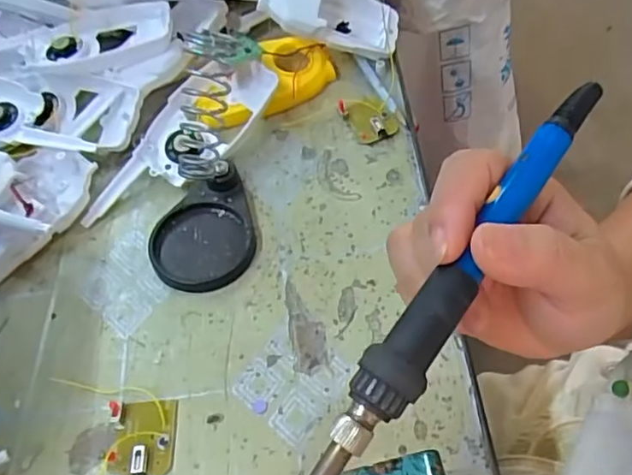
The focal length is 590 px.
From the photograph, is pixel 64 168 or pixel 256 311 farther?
pixel 64 168

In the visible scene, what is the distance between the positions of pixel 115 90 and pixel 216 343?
0.218 m

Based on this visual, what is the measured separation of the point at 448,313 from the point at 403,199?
227 millimetres

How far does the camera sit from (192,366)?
0.351 m

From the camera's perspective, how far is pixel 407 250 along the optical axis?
0.723 ft

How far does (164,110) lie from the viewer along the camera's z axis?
1.463 ft

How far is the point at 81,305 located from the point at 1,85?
0.659 feet

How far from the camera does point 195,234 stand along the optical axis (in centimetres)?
40.3

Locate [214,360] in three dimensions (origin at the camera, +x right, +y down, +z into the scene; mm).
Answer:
(-59, 74, 352)

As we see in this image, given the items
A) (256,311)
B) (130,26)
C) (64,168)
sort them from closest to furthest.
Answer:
(256,311) → (64,168) → (130,26)

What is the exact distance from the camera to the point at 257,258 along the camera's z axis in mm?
391

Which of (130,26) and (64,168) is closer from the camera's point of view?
(64,168)

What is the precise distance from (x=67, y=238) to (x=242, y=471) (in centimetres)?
20.3

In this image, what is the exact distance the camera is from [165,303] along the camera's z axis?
379 millimetres

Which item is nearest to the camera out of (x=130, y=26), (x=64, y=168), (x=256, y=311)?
(x=256, y=311)

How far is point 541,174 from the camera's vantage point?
200mm

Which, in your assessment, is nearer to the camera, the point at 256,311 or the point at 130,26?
the point at 256,311

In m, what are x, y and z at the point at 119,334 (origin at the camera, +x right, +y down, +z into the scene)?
(-0.118, 0.060, 0.369)

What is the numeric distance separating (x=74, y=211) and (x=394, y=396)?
30.6cm

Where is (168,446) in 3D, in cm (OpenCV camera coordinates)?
(-7.9, 11.5, 32.4)

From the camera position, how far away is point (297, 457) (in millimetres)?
315

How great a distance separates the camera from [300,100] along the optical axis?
1.531 ft

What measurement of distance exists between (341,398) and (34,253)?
227 millimetres
